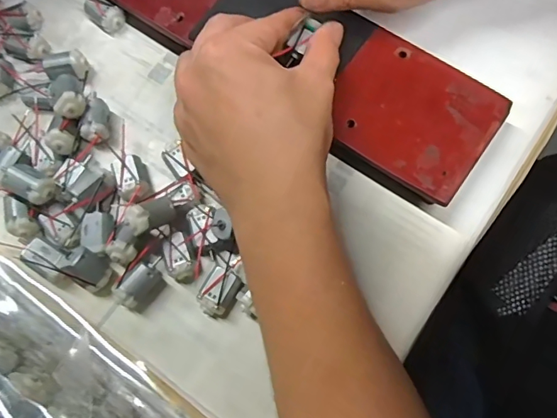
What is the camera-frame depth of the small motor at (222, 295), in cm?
28.4
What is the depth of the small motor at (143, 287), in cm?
28.4
